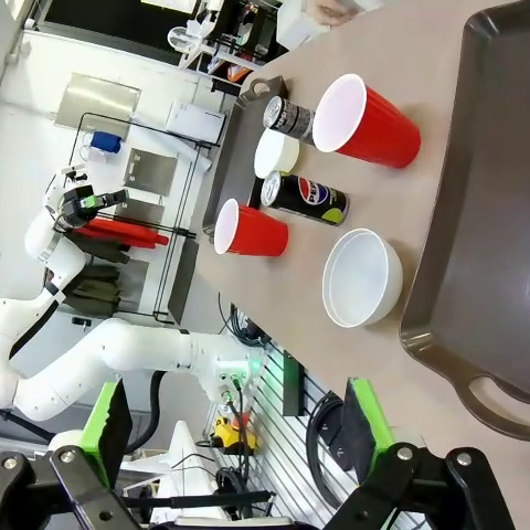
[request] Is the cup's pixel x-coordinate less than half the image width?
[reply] No
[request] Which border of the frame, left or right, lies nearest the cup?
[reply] Right
